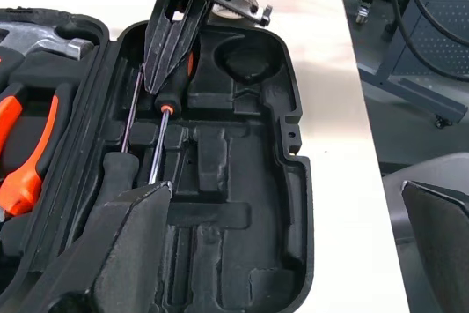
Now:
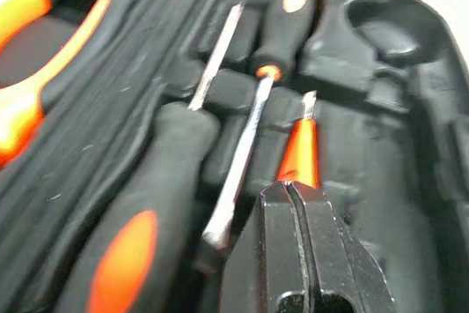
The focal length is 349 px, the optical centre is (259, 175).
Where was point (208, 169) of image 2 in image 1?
[137, 184]
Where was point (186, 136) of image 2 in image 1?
[120, 169]
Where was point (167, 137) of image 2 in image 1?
[110, 172]
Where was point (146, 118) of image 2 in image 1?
[98, 163]
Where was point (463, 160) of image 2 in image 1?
[282, 141]
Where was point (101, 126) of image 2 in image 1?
[74, 176]
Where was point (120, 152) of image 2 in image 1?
[87, 186]
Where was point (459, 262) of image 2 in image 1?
[286, 198]
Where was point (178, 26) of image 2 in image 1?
[103, 101]
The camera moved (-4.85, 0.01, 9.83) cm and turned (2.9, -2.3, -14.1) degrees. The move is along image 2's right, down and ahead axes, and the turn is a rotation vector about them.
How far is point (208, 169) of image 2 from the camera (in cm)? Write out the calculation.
Same point in image 1: (137, 184)
Lens distortion: small
Corrected for the turn = (137, 184) rotated by (-2.9, 2.3, 14.1) degrees = (152, 173)
Shift in x = 152 - 208 = -56 px
Pixels from centre = 152 - 259 = -107 px
Depth = (focal length · move right - pixels from centre · move ahead) / shift = (349 · (-4.85) - (-107) · 9.83) / (-56) = (-1692.65 - (-1051.81)) / (-56) = -640.84 / (-56) = 11.4 cm
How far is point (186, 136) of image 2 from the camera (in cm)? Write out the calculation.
Same point in image 1: (120, 169)
Lens distortion: small
Corrected for the turn = (120, 169) rotated by (-2.9, 2.3, 14.1) degrees = (139, 155)
Shift in x = 139 - 186 = -47 px
Pixels from centre = 139 - 259 = -120 px
Depth = (focal length · move right - pixels from centre · move ahead) / shift = (349 · (-4.85) - (-120) · 9.83) / (-47) = (-1692.65 - (-1179.6)) / (-47) = -513.05 / (-47) = 10.9 cm
